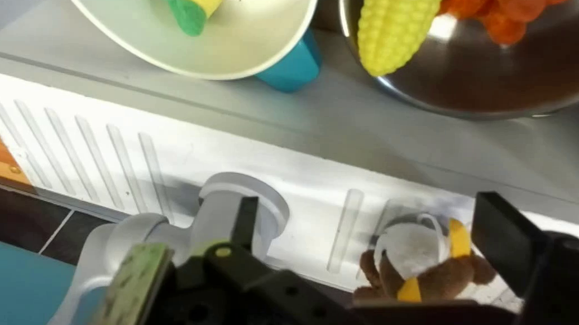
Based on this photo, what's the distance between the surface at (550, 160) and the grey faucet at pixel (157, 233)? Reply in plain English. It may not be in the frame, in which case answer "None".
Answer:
roughly 7.5 inches
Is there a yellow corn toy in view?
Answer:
Yes.
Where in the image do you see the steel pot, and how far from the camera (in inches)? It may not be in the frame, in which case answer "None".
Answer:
(503, 91), 7.7 inches
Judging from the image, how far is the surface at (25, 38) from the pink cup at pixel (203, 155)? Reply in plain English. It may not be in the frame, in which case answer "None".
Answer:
None
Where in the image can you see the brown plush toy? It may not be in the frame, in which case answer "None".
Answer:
(444, 277)
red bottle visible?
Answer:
No.
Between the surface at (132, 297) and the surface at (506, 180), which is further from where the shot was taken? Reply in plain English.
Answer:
The surface at (506, 180) is deeper.
